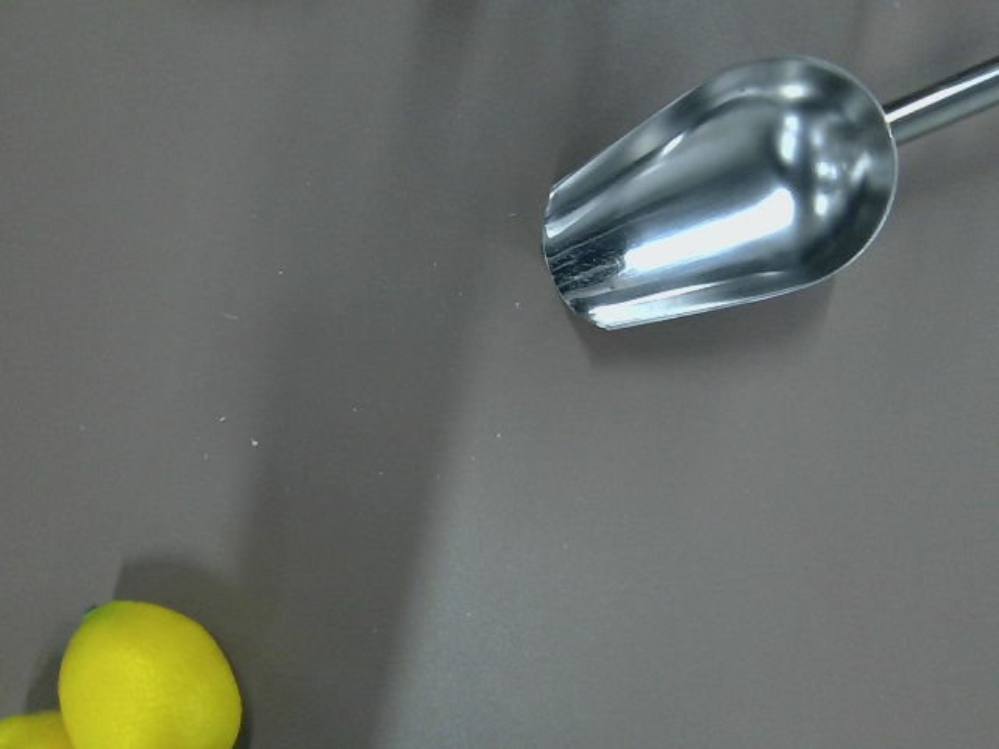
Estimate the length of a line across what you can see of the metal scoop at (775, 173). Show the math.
Physical size ≈ 9.7 cm
Edge pixels: (746, 65), (806, 288)
Apparent size = sqrt((806 - 746)^2 + (288 - 65)^2) = 231 px
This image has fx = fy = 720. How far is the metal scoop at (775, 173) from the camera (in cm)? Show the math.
Distance from the camera = focal length * physical size / apparent size = 720 * 9.7 / 231 = 30.2 cm
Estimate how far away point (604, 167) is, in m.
0.315
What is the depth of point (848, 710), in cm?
33.6
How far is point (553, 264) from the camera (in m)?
0.330
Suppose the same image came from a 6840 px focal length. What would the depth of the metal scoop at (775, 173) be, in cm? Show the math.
Distance from the camera = focal length * physical size / apparent size = 6840 * 9.7 / 231 = 287.2 cm
